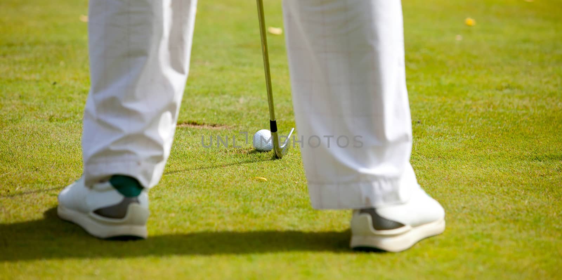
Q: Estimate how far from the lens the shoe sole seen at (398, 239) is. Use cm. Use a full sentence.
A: The z-distance from the camera to the shoe sole seen at (398, 239) is 163.1 centimeters.
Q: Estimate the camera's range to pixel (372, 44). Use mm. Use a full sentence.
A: Pixel (372, 44) appears at a camera distance of 1576 millimeters.
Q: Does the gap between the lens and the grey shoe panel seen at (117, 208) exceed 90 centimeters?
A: yes
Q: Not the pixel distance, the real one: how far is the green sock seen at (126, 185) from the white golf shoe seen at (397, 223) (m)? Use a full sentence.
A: The distance of the green sock seen at (126, 185) from the white golf shoe seen at (397, 223) is about 0.531 meters.
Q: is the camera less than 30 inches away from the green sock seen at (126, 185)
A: no
